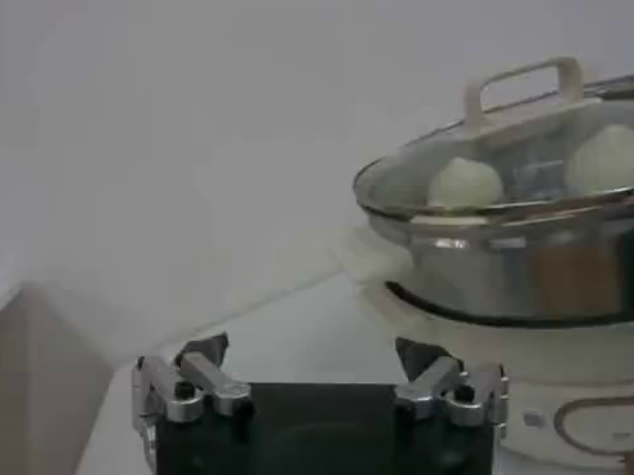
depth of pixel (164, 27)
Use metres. Roughly 0.587 metres
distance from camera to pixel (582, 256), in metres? Roughly 0.235 metres
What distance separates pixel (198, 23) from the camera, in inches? Roughly 23.3 inches
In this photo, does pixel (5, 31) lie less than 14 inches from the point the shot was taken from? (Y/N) N
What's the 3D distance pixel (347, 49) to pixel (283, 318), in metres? Roughly 0.422 metres
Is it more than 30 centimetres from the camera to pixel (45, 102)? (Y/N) Y
